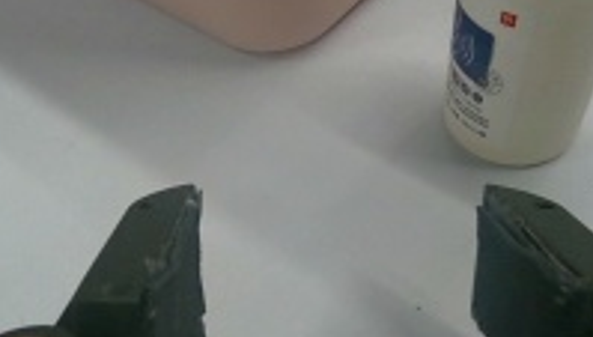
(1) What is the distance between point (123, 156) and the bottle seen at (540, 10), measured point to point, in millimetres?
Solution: roughly 103 millimetres
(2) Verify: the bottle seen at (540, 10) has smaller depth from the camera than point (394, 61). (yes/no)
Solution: yes
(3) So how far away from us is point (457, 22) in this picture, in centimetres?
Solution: I'd say 13.2 centimetres.
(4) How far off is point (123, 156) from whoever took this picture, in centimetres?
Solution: Close to 16.4 centimetres.
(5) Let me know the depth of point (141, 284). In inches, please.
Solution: Looks like 2.8 inches.
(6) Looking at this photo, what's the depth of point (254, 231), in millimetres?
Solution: It's roughly 147 millimetres from the lens.
